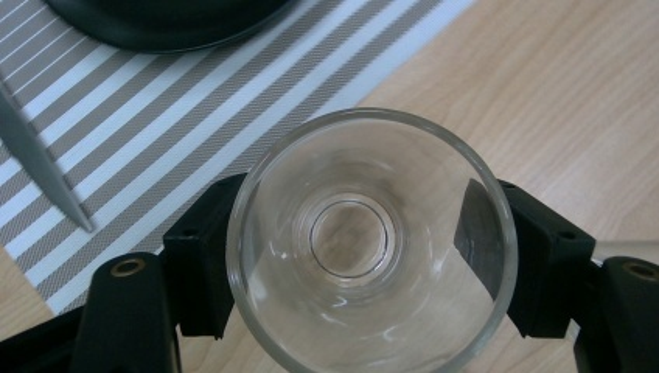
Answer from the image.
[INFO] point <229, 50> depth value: 0.224 m.
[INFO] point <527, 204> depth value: 0.084 m.
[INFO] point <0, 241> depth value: 0.214 m.
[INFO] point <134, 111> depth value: 0.222 m.
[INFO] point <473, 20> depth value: 0.221 m.
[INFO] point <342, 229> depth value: 0.180 m.
